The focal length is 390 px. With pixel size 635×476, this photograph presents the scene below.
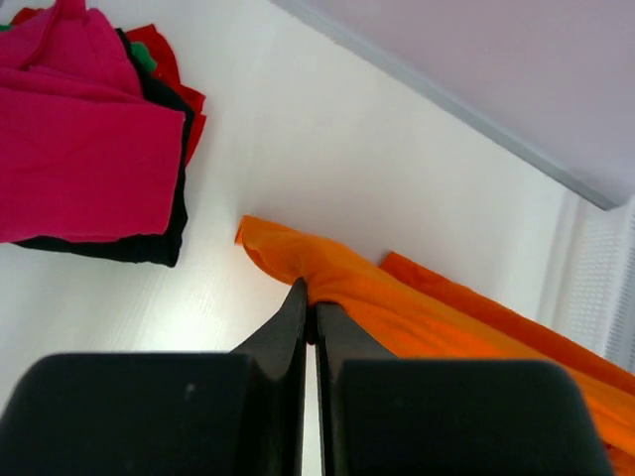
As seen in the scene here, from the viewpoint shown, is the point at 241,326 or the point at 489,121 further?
the point at 489,121

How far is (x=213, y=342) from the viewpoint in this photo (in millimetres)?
509

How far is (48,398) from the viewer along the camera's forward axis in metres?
0.032

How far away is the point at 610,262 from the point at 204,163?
0.673 metres

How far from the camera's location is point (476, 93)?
1.991ft

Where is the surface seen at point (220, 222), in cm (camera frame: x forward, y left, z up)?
(51.6, 12.9, 2.3)

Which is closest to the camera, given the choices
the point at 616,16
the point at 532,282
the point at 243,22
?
the point at 616,16

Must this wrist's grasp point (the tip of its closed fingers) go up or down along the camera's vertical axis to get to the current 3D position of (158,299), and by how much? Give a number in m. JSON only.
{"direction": "down", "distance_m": 0.057}

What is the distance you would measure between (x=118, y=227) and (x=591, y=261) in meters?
0.760

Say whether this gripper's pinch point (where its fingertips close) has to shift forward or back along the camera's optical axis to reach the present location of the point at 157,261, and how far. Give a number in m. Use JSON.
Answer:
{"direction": "forward", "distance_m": 0.306}

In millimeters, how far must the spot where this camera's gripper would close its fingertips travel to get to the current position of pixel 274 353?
70

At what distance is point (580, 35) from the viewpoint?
1.459 feet

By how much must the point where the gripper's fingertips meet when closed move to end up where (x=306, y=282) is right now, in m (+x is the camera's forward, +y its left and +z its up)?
(-0.009, 0.001, 0.003)

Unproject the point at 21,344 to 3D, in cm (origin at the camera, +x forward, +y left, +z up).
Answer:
(43.8, 33.8, -11.9)

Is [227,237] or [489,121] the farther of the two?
[489,121]

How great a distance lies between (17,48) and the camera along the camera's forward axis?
0.359 meters

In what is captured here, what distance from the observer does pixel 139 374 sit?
0.110 ft

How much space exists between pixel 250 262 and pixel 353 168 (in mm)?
207

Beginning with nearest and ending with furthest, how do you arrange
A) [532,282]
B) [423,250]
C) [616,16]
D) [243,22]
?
[616,16], [243,22], [423,250], [532,282]

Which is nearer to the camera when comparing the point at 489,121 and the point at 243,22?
the point at 243,22

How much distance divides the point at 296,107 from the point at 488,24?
26.5cm

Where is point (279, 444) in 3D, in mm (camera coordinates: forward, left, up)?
(58, 6, -31)

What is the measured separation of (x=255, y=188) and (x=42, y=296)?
0.283m

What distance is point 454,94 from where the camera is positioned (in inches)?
24.67

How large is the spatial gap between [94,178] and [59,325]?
19.8cm

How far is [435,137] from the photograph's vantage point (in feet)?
2.084

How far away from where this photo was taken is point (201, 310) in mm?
505
